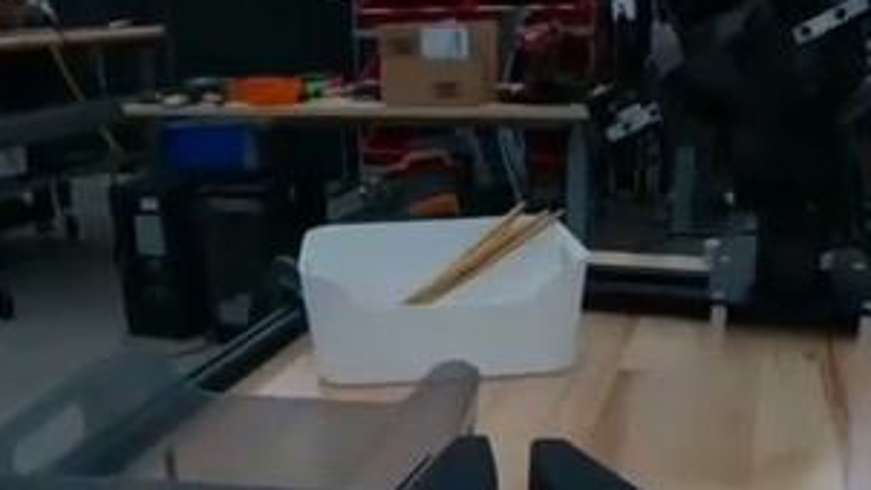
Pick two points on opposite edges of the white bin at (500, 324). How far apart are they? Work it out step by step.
True span ~ 18.2 cm
Opposite edges: (308, 307), (582, 293)
Span in pixels = sqrt((582 - 308)**2 + (307 - 293)**2) = 274 px
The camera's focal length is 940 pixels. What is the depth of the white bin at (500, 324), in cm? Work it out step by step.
Depth = focal length * true span / span in pixels = 940 * 18.2 / 274 = 62.4 cm
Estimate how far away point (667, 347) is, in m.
0.682
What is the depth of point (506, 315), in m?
0.618
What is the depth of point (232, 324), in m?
3.102
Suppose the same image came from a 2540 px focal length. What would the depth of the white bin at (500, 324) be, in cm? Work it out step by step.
Depth = focal length * true span / span in pixels = 2540 * 18.2 / 274 = 168.7 cm
